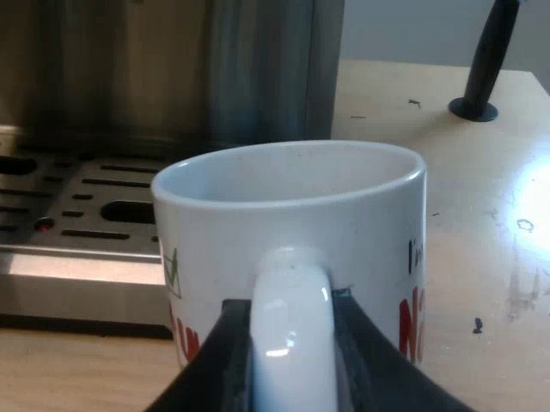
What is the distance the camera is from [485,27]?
0.497 m

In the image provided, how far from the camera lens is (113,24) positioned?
315 mm

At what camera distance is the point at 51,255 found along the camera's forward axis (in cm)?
28.0

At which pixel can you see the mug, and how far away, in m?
(292, 215), 0.124 m

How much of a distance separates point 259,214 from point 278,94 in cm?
22.7

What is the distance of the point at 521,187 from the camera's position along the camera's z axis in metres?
0.451

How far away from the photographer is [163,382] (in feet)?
0.938

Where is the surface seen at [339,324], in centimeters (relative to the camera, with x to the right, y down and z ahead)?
(1.0, 2.0, 9.6)

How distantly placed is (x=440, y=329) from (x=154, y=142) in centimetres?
22.4

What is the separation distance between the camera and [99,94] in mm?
344

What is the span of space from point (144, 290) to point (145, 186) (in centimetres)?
8.1

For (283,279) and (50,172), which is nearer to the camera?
(283,279)

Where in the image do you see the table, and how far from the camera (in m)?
[481,257], 0.379 m

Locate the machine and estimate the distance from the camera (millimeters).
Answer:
[172, 69], 330 millimeters

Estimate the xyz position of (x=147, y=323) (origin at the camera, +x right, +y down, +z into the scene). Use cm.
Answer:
(-7.4, 5.9, 28.8)

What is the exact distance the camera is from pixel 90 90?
343 millimetres

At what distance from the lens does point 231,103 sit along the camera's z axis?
0.342 m

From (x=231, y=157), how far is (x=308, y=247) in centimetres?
7.4

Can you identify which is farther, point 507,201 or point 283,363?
point 507,201

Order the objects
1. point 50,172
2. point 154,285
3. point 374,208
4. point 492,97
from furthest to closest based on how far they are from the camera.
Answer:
point 492,97 → point 50,172 → point 154,285 → point 374,208
